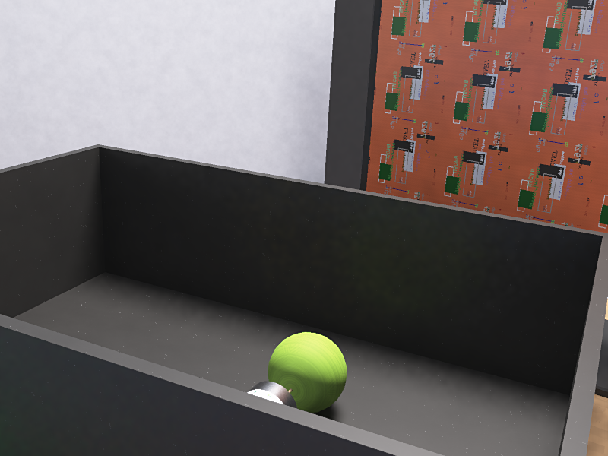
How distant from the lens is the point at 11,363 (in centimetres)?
41.6

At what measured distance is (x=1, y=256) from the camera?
74.0 cm

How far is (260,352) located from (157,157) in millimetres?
263

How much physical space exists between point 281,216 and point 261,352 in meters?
0.150

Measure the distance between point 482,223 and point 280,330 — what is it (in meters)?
0.257

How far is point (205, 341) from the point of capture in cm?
74.2

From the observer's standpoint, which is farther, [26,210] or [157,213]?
[157,213]

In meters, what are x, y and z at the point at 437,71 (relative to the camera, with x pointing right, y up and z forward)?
(0.149, 0.175, 0.768)

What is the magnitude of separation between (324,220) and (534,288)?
22.4cm

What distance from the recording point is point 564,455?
12.60 inches

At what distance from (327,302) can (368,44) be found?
6.945 ft

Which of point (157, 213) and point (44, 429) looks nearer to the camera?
point (44, 429)

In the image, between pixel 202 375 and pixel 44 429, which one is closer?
pixel 44 429

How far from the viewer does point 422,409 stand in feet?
2.108

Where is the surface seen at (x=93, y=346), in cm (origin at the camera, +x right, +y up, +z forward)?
(-12.0, -6.7, 39.3)

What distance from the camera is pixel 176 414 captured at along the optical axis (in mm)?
367

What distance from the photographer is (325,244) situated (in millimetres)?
748

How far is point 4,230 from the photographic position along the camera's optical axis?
73.7 centimetres

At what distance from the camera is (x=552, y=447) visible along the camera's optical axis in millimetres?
598

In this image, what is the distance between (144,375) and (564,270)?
1.416ft

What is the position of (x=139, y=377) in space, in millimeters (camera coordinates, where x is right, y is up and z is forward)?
(-89, -80, 372)

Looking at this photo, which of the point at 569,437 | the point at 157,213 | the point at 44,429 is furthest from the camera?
the point at 157,213

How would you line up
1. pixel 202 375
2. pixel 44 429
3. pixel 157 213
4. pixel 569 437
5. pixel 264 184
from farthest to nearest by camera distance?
1. pixel 157 213
2. pixel 264 184
3. pixel 202 375
4. pixel 44 429
5. pixel 569 437
